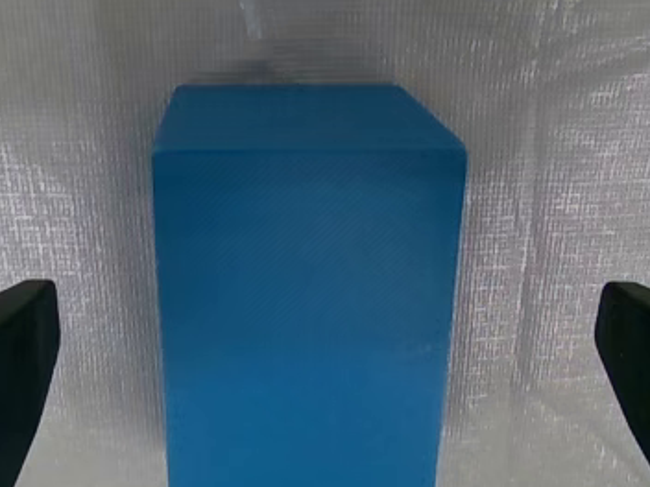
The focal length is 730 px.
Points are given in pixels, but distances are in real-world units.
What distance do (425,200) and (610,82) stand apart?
5.7cm

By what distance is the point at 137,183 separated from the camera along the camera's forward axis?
12.6 cm

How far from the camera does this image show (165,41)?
0.381 feet

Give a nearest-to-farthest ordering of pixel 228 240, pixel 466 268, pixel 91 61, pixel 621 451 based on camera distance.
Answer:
pixel 228 240 < pixel 91 61 < pixel 466 268 < pixel 621 451

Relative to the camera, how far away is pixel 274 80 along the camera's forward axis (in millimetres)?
122

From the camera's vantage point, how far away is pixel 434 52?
124mm

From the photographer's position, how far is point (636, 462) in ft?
0.546

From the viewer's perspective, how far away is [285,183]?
91mm

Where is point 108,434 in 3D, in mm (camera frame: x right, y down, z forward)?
(-44, 39, 148)

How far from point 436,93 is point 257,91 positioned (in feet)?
0.103

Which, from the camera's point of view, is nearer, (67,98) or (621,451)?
(67,98)

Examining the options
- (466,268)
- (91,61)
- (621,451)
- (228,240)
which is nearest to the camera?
(228,240)

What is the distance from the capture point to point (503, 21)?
4.85 inches

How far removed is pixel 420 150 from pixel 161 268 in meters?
0.036

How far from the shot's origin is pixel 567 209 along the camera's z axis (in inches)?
5.48

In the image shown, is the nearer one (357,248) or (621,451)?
(357,248)

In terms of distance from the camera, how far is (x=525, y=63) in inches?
4.99

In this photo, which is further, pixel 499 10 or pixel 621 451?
pixel 621 451

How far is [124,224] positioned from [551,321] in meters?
0.085

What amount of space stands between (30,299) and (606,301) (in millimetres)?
81

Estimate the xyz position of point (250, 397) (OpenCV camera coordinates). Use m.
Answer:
(-0.011, 0.021, 0.102)

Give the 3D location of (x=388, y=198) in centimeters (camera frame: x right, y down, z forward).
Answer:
(0.8, -0.6, 9.3)
